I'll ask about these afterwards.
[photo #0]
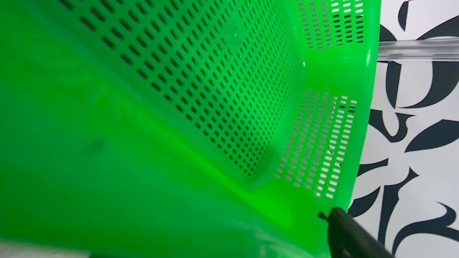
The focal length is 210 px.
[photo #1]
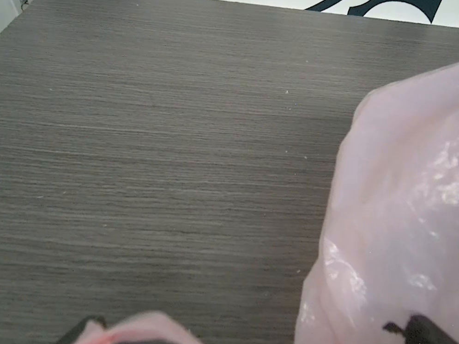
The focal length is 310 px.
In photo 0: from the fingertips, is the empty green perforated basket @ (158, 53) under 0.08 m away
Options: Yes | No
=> No
